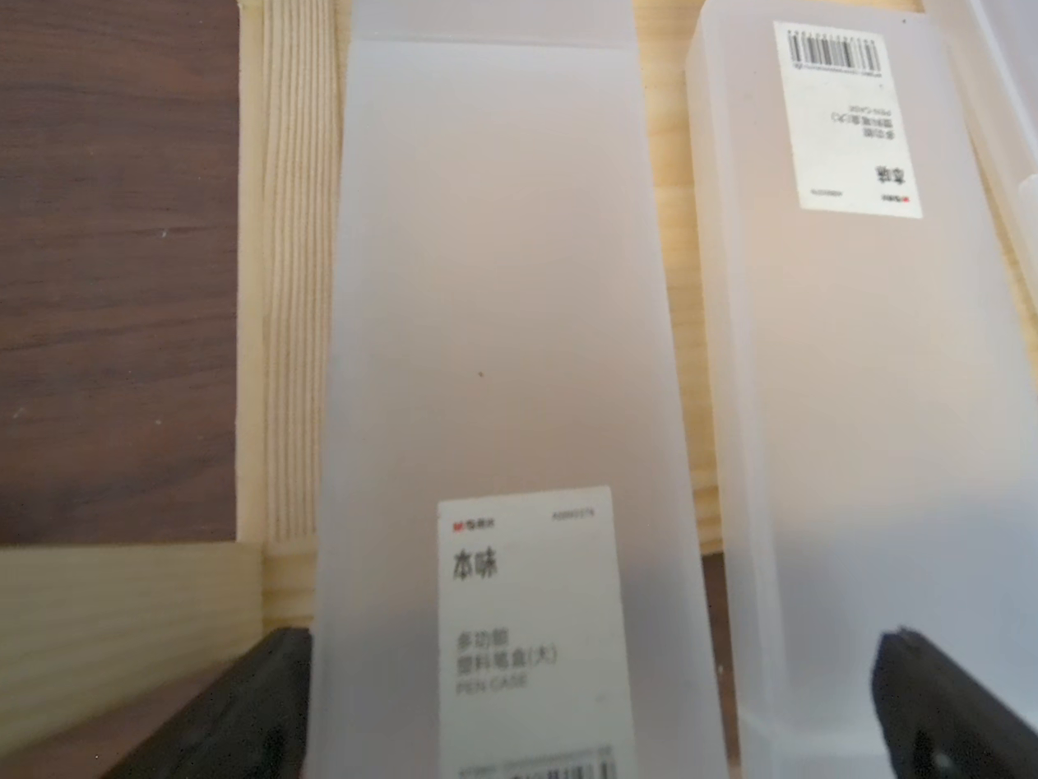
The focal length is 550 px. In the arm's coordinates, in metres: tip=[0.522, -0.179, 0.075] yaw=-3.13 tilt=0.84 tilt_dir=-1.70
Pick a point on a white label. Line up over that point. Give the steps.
White label: pixel (842, 105)
Where the gripper would land: (591, 623)
Offset right in the image ≈ 0.067 m
Offset up in the image ≈ 0.116 m
Image right, in the arm's axes = (cos(yaw), sin(yaw)) = (cos(-3.13), sin(-3.13)) = (-1.000, -0.012)
Image up, in the arm's axes = (-sin(yaw), cos(yaw)) = (0.012, -1.000)
Move = offset right · image right + offset up · image up = 0.067 · (-1.000, -0.012) + 0.116 · (0.012, -1.000) = (-0.066, -0.117) m
Goal = tip + move = (0.522, -0.179) + (-0.066, -0.117) = (0.456, -0.296) m
Length of the move = √((-0.066)² + (-0.117)²) = 0.134 m
Lined up already (within 0.02 m)? 0.134 ≥ 0.02, so no
